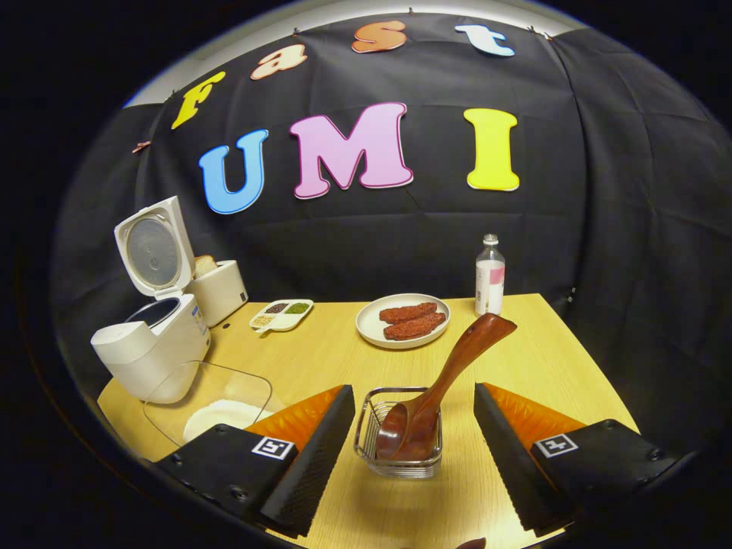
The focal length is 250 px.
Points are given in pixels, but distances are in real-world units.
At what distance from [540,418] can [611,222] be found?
73.3 cm

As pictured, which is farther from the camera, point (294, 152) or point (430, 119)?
point (294, 152)

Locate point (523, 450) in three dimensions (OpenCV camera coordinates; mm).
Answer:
(55, 78, 53)

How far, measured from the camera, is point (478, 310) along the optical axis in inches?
18.07

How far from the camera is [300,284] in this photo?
0.808 metres

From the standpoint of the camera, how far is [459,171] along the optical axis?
567 mm

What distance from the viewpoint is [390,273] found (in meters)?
0.724

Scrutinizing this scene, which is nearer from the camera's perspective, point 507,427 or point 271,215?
point 507,427

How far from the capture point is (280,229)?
2.447 ft

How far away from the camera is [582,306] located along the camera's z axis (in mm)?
552

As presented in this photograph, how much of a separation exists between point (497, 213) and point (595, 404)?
1.924 feet

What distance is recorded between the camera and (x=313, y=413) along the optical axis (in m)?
0.106

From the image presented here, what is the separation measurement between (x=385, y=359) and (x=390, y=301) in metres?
0.202

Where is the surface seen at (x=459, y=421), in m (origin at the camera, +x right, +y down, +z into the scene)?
(0.106, 0.209, 0.234)

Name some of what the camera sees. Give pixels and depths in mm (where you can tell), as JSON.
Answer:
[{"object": "white toaster", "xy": [217, 289], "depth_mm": 643}, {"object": "wire chopstick holder", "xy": [399, 459]}, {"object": "small divided dish", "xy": [281, 314], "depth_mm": 623}, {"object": "cooker", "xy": [150, 346]}, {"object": "wooden table", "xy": [534, 358], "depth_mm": 297}, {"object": "bottle", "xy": [489, 274], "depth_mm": 411}]

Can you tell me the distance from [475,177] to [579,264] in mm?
484

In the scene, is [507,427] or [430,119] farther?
[430,119]

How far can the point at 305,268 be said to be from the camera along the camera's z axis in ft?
2.562
